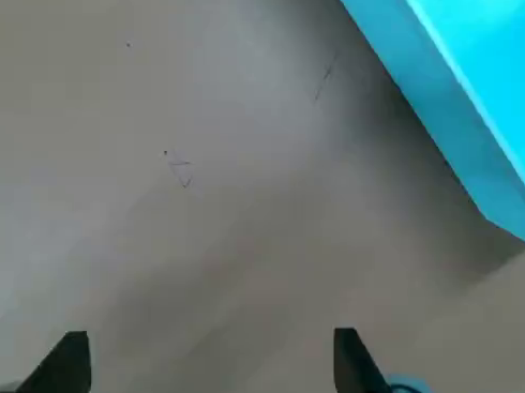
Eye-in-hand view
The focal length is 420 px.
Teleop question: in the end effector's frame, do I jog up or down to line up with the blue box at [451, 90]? You'd move up.
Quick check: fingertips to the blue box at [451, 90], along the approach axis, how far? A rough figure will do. 3in ahead.
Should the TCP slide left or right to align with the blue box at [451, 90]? Going by the photo, right.
